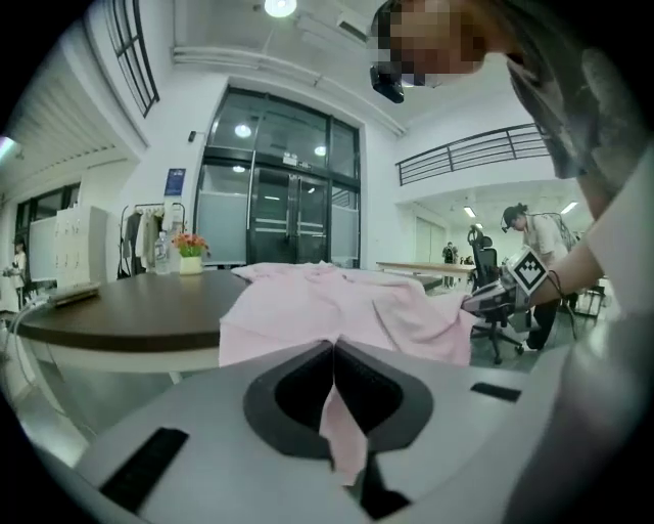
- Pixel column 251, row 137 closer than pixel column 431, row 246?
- Yes
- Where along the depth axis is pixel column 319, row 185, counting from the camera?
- The photo places pixel column 319, row 185 at a depth of 10.3 ft.
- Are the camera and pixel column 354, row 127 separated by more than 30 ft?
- No
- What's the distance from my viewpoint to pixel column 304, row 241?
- Looking through the camera, pixel column 304, row 241 is about 10.0 ft away.
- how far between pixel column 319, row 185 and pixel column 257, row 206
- Taking depth into account, pixel column 319, row 185 and pixel column 257, row 206 are 4.6 ft apart.
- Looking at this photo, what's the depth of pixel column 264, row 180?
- Pixel column 264, row 180 sits 8.3 ft from the camera.
